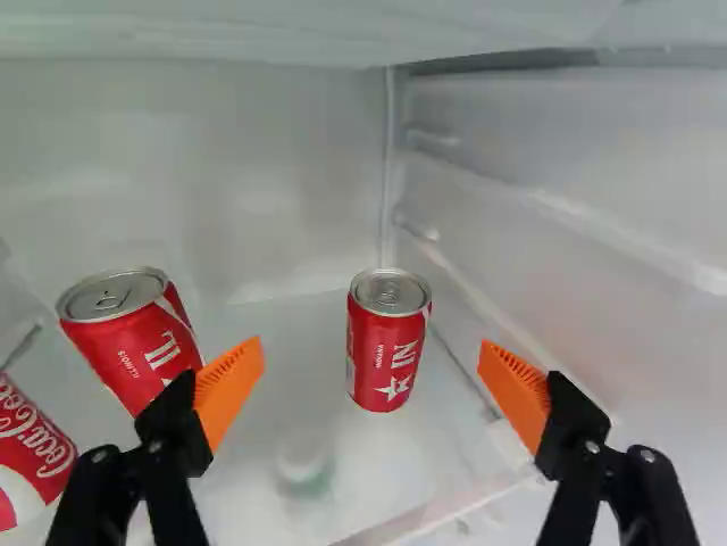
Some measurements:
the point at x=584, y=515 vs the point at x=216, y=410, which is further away the point at x=216, y=410
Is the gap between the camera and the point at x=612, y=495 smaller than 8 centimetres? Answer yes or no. no
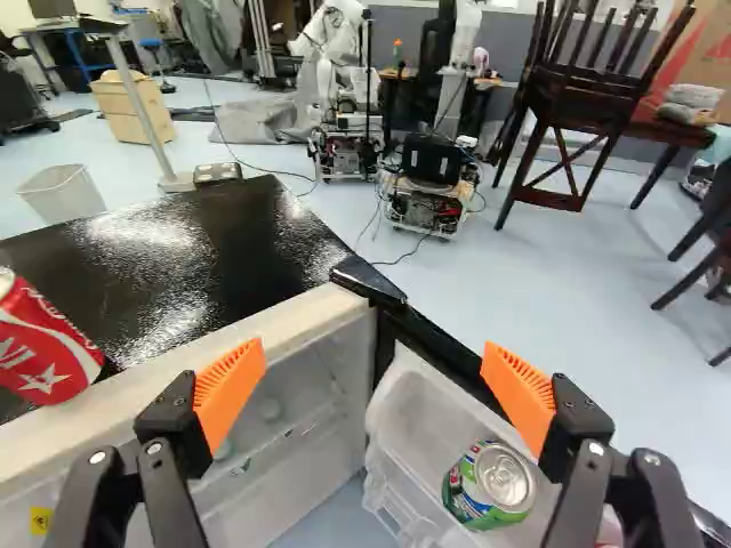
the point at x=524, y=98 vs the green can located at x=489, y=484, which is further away the point at x=524, y=98
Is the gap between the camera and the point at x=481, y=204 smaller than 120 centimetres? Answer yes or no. no
